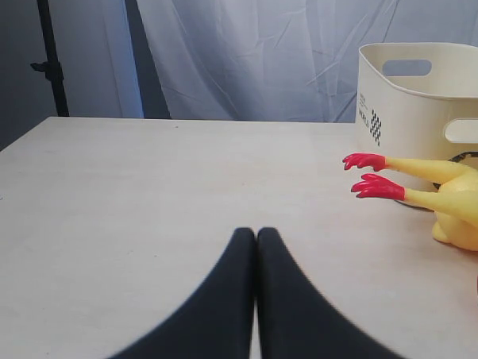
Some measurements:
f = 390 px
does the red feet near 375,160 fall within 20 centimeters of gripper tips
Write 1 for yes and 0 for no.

0

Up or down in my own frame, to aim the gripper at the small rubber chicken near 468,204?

down

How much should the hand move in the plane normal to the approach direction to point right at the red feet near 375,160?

12.0 centimeters right / 7.5 centimeters down

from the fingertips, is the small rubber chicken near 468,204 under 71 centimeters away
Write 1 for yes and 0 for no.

1

